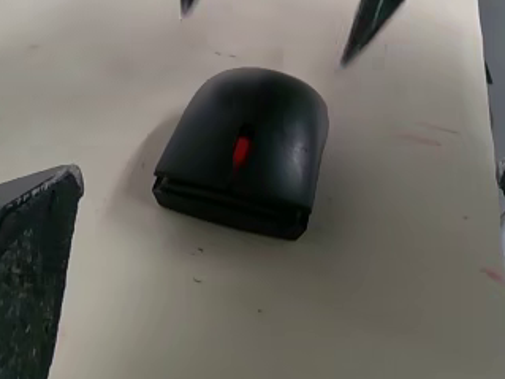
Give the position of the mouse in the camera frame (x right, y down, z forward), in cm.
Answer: 0.1, 1.7, 23.1
